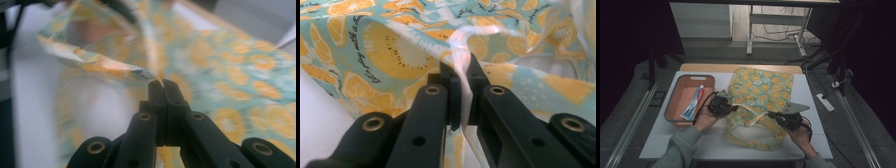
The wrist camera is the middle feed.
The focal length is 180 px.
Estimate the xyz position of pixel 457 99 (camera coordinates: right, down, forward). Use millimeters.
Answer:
(5, 8, 89)

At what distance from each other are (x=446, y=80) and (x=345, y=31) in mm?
90

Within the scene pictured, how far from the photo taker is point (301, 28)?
13.8 centimetres

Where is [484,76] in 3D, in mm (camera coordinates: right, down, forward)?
(18, -4, 89)

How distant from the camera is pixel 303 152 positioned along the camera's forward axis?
16.2 cm

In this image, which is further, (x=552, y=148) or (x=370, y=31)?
(x=370, y=31)

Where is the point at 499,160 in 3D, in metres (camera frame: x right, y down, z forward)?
(0.020, 0.029, 0.067)

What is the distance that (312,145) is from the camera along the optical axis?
0.166 meters

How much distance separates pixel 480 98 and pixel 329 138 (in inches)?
6.52

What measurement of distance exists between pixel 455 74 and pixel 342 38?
95 mm

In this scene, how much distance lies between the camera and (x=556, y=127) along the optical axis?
6.3 centimetres

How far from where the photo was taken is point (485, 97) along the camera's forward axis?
78 mm

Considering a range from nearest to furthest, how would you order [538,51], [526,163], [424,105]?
[526,163] < [424,105] < [538,51]

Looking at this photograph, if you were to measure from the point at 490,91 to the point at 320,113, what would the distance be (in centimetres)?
18.4

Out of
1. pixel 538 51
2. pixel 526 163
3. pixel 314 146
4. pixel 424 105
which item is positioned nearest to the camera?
pixel 526 163

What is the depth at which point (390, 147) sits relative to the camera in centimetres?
6.1

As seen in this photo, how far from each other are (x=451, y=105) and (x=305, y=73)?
197mm

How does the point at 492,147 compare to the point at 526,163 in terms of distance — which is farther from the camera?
the point at 492,147

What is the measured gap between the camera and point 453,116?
91 millimetres

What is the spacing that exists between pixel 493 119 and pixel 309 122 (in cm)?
19.1

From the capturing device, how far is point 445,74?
91mm

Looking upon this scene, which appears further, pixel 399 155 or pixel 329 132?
pixel 329 132

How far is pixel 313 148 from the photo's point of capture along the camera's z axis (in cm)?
16.5
